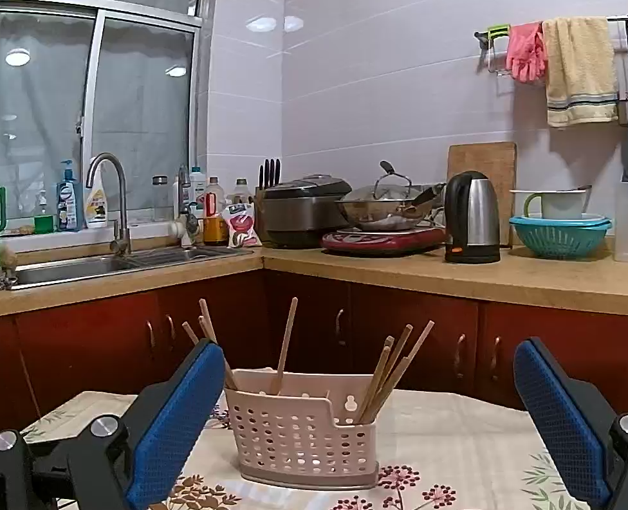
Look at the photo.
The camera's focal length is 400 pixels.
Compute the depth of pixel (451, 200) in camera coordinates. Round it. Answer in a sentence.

Pixel (451, 200) is at a depth of 0.9 m.

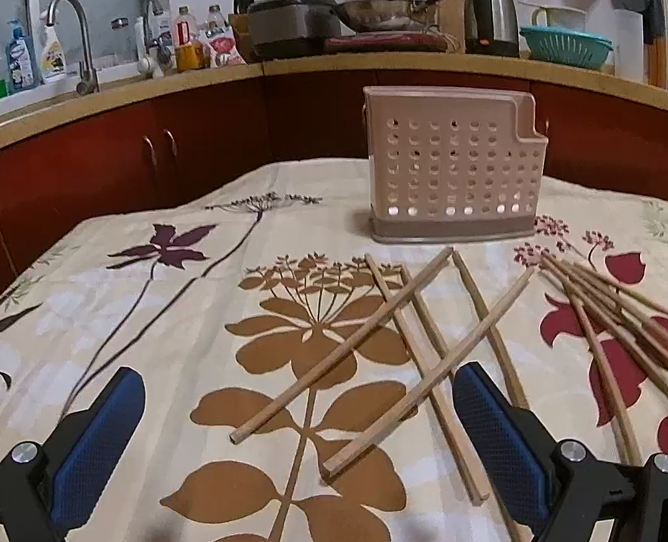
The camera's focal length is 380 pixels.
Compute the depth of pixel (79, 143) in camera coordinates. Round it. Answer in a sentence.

Pixel (79, 143) is at a depth of 0.6 m.

